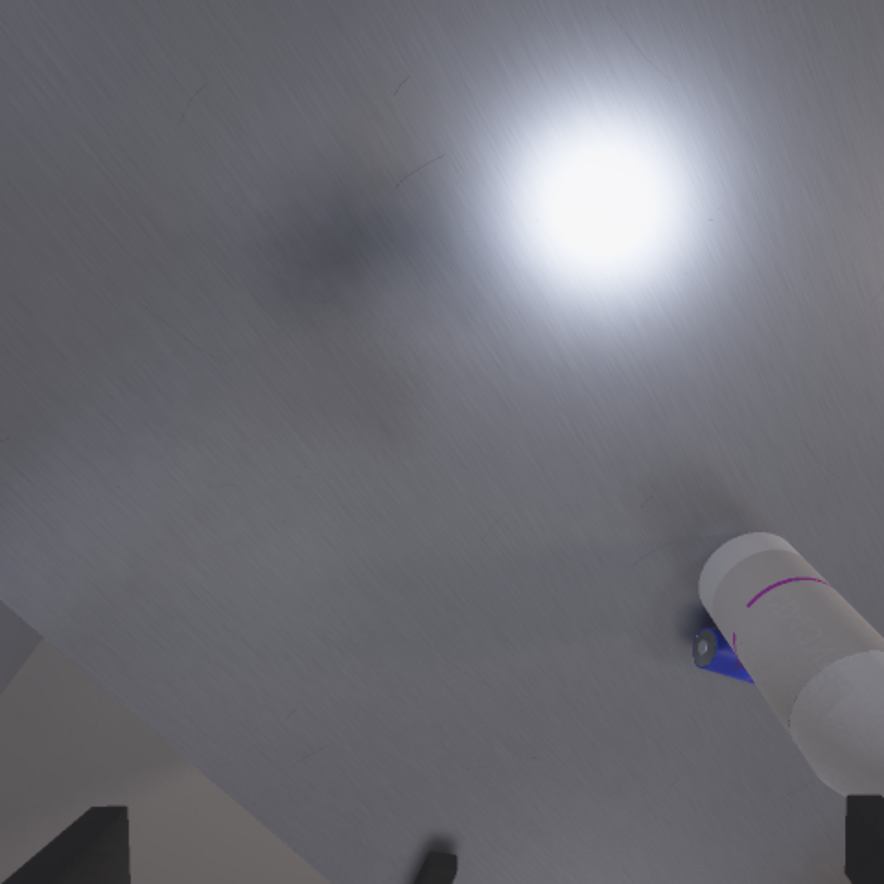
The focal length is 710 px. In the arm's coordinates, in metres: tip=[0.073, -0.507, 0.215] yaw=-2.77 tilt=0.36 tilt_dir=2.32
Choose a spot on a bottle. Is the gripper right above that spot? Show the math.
Bottle: pixel (853, 700)
Where the gripper would land: (437, 416)
Error right in the picture ~ 0.121 m
Error up in the picture ~ -0.066 m
Picture right, in the arm's axes = (cos(yaw), sin(yaw)) = (cos(-2.77), sin(-2.77)) = (-0.932, -0.363)
Picture up, in the arm's axes = (-sin(yaw), cos(yaw)) = (0.363, -0.932)
Move = error right * picture right + error up * picture up = 0.121 * (-0.932, -0.363) + (-0.066) * (0.363, -0.932) = (-0.137, 0.018) m
Goal = tip + move = (0.073, -0.507) + (-0.137, 0.018) = (-0.064, -0.489) m
Distance to move = sqrt((-0.137)**2 + 0.018**2) = 0.138 m
Lined up (within 0.02 m)? 0.138 >= 0.02, so no
